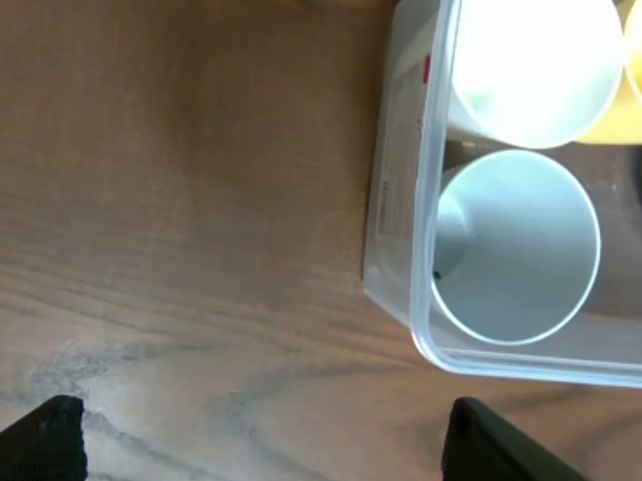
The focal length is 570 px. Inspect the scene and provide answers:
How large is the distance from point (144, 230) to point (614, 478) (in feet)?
1.025

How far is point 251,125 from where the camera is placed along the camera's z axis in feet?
0.957

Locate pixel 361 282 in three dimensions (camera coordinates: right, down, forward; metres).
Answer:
(0.021, 0.023, 0.312)

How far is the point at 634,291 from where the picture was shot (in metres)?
0.354

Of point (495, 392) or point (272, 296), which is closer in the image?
point (272, 296)

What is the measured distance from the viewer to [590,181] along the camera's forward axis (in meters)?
0.342

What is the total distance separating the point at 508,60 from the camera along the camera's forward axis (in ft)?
0.808

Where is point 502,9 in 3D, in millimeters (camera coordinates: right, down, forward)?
(73, -94, 239)

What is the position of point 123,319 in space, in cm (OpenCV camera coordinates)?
(-10.1, 4.0, 28.1)

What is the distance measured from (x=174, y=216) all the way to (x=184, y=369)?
80mm

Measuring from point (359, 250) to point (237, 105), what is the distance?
10.1cm

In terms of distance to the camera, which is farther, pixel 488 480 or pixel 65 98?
pixel 65 98

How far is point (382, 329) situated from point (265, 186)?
10.1cm

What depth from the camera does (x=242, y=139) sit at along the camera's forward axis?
29.1 centimetres

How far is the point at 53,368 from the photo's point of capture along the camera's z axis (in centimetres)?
27.4

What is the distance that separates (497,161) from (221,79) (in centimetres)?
14.1

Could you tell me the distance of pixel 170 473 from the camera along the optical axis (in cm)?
29.3

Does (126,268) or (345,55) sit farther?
(345,55)

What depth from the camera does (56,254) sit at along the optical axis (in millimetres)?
271

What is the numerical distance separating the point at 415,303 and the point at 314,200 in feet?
0.338

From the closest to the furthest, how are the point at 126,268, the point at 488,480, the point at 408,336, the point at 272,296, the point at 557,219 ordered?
1. the point at 488,480
2. the point at 557,219
3. the point at 126,268
4. the point at 272,296
5. the point at 408,336

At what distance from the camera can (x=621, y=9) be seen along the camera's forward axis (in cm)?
24.6

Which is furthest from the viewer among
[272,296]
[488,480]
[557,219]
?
[272,296]
